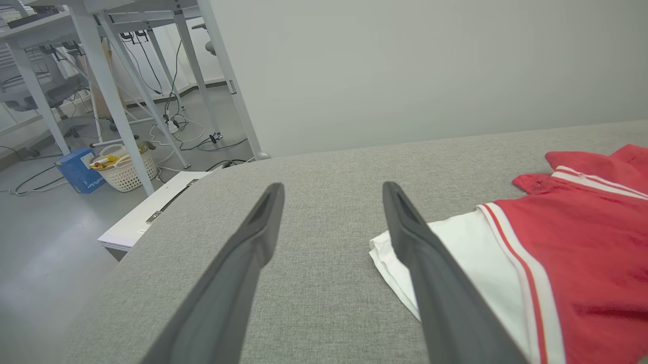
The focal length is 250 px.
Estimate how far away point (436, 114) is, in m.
0.602
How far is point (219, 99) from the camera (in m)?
2.456
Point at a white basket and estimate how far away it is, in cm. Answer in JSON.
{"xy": [124, 169], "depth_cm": 112.7}
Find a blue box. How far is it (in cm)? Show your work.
Location: (78, 169)
Edges: (71, 152), (92, 191)
Span in the image = √((92 − 71)² + (191 − 152)²) = 44 px
Physical span ≈ 21.9 cm
Distance from the camera = focal length × physical span / span in the image = 250 × 21.9 / 44 = 124.4 cm
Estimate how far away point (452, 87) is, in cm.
56.2
